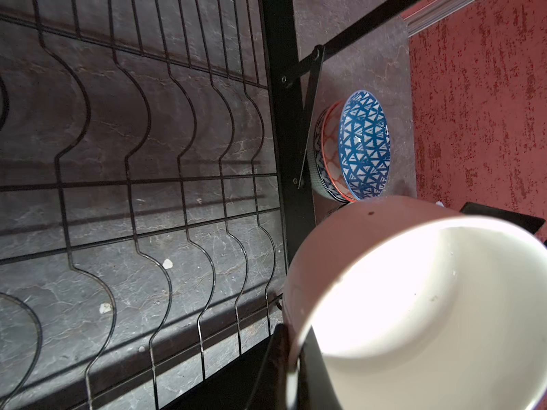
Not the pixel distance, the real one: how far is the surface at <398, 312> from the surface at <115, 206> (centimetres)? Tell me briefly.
About 21.1 cm.
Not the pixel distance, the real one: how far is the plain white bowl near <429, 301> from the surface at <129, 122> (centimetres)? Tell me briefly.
About 24.4 cm.
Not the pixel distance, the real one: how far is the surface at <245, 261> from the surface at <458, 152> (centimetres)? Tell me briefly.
About 61.0 cm.
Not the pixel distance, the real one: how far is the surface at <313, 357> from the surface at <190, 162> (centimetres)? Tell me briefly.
About 19.3 cm.
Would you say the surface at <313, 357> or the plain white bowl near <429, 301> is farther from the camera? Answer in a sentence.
The plain white bowl near <429, 301>, it's more distant.
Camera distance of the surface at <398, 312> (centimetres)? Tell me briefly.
Maybe 13.0 cm.
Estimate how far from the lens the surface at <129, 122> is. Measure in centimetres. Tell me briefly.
Somewhere near 19.5 cm.
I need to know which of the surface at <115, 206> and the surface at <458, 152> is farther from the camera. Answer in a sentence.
The surface at <458, 152> sits farther back.
